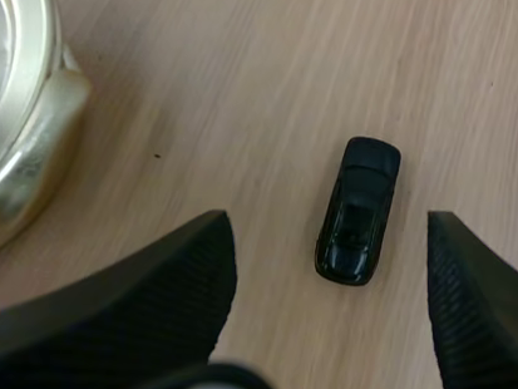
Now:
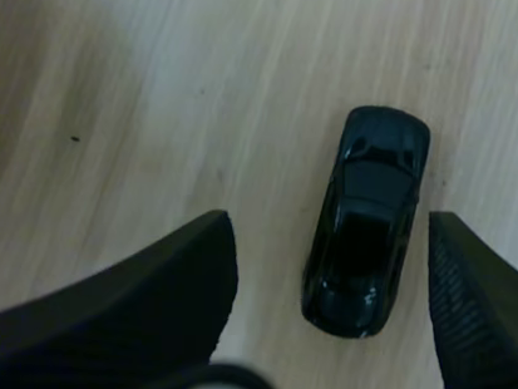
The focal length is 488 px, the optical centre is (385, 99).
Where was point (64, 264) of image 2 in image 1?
[142, 242]
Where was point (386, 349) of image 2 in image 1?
[370, 307]
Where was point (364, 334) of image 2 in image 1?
[358, 278]
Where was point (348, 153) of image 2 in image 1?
[348, 163]
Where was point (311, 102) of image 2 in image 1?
[321, 137]
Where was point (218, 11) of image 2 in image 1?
[261, 77]
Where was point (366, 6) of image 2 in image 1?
[359, 78]
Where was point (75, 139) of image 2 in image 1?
[157, 156]
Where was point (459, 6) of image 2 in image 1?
[419, 80]
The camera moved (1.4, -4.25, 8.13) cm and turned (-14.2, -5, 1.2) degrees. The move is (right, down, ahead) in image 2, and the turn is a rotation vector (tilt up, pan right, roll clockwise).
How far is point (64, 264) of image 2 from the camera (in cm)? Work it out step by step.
Same point in image 1: (142, 242)
Lens distortion: small
Without the rotation = (142, 242) rotated by (14.2, 5, -1.2) degrees = (203, 118)
Parallax in y = 118 - 264 = -146 px
Pixels from centre = 118 - 99 = 19 px
Depth = (focal length * move down - pixels from centre * move ahead) / parallax = (488 * (-4.25) - 19 * 8.13) / (-146) = (-2074 - 154.47) / (-146) = -2228.47 / (-146) = 15.3 cm
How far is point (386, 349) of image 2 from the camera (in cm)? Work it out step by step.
Same point in image 1: (370, 307)
Lens distortion: small
Without the rotation = (370, 307) rotated by (14.2, 5, -1.2) degrees = (415, 175)
Parallax in y = 175 - 349 = -174 px
Pixels from centre = 175 - 99 = 76 px
Depth = (focal length * move down - pixels from centre * move ahead) / parallax = (488 * (-4.25) - 76 * 8.13) / (-174) = (-2074 - 617.88) / (-174) = -2691.88 / (-174) = 15.5 cm
